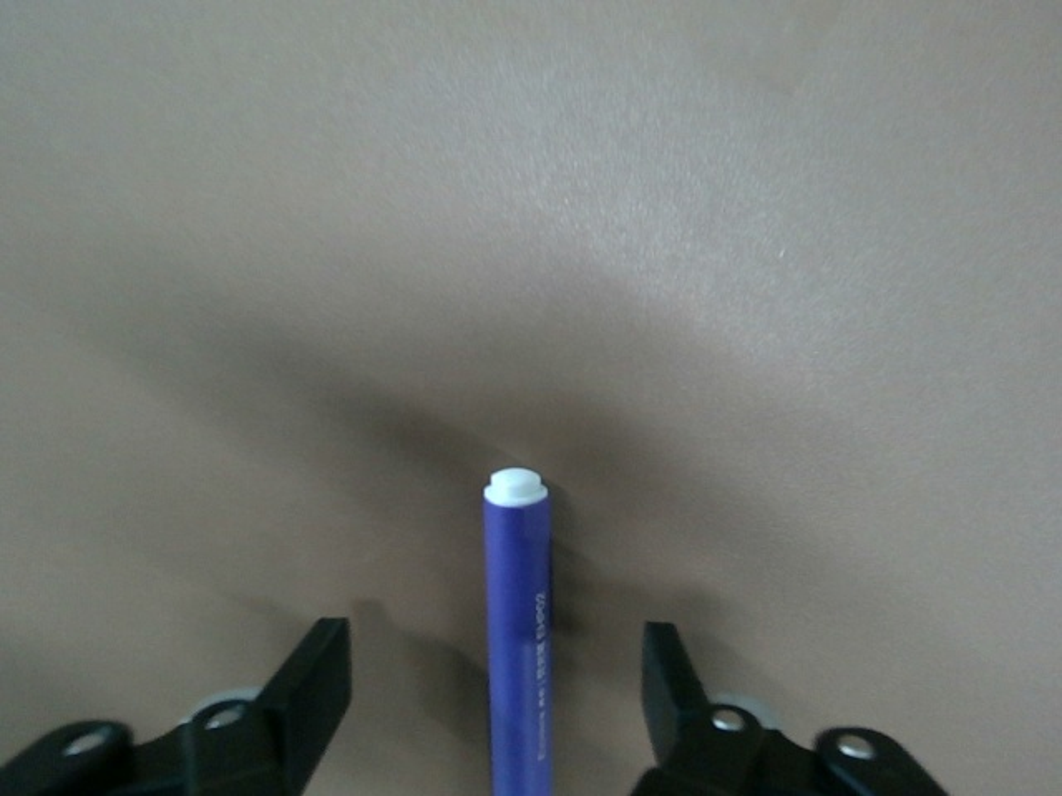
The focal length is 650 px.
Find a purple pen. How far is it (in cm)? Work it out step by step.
Pixel: (516, 637)
Edges: (487, 631), (550, 631)
Apparent size = 550 - 487 = 63 px
Physical size ≈ 1.5 cm
Depth = focal length · physical size / apparent size = 650 · 1.5 / 63 = 15.5 cm
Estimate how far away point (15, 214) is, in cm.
15.1
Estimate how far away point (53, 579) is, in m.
0.17
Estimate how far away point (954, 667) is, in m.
0.16
